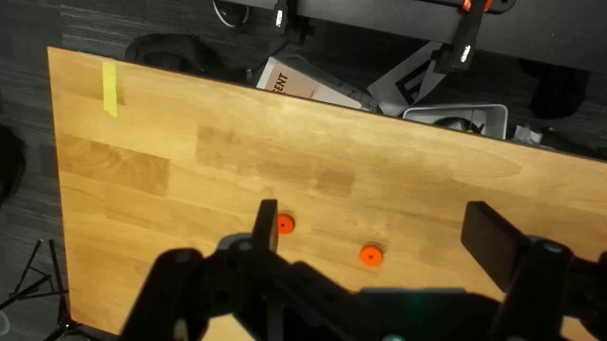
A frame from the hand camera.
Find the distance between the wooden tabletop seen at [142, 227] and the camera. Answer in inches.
26.4 in from the camera.
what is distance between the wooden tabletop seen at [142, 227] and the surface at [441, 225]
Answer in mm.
I'd say 543 mm.
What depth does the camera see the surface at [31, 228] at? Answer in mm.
It's about 1899 mm away.
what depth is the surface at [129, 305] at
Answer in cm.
Roughly 74.5 cm from the viewpoint.
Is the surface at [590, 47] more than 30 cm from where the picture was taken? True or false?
True.
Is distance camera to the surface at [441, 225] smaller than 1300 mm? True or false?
True.
